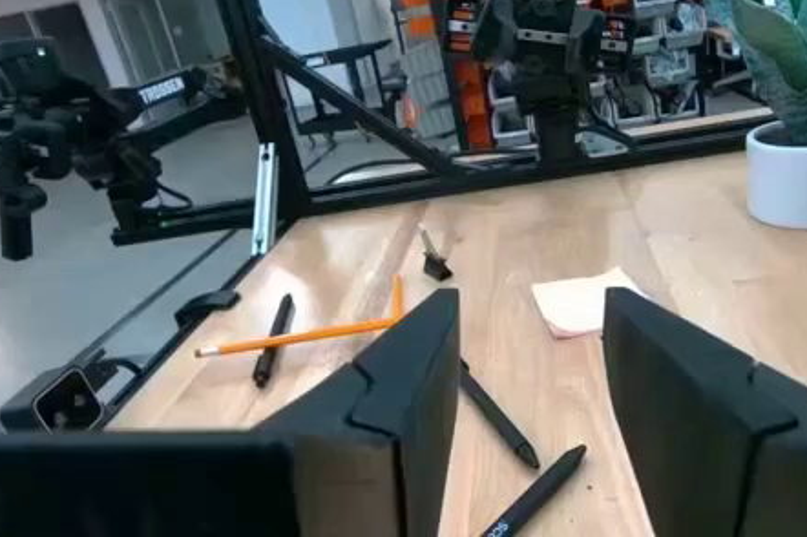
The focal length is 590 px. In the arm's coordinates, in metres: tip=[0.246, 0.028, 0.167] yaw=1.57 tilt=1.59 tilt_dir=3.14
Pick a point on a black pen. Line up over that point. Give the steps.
Black pen: at (471, 388)
Going straight down, the gripper lands: below the picture
Error right in the picture ≈ -0.046 m
Error up in the picture ≈ 0.220 m
Picture right, in the arm's axes = (cos(yaw), sin(yaw)) = (cos(1.57), sin(1.57)) = (0.001, 1.000)
Picture up, in the arm's axes = (-sin(yaw), cos(yaw)) = (-1.000, 0.001)
Move = error right × picture right + error up × picture up = -0.046 × (0.001, 1.000) + 0.220 × (-1.000, 0.001) = (-0.220, -0.046) m
New position = tip + move = (0.246, 0.028) + (-0.220, -0.046) = (0.026, -0.018) m
Distance to move = √((-0.220)² + (-0.046)²) = 0.225 m
Lined up before the move (within 0.02 m)? 0.225 ≥ 0.02, so no
